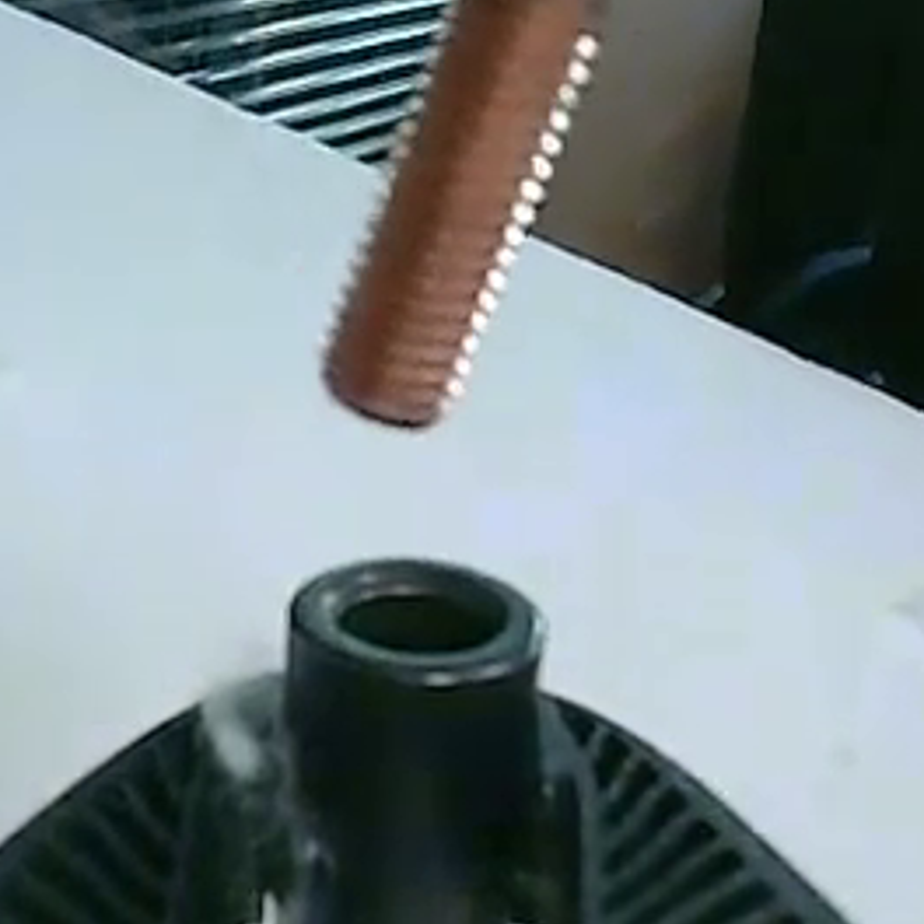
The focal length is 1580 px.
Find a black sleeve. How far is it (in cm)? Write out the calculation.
Pixel: (414, 887)
Endpoints: (291, 814), (536, 822)
Apparent size = sqrt((536 - 291)**2 + (822 - 814)**2) = 245 px
Real size ~ 1.9 cm
Depth = focal length * real size / apparent size = 1580 * 1.9 / 245 = 12.3 cm
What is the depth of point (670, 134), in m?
1.30
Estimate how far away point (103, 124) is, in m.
0.54
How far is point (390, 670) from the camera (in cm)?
11.4
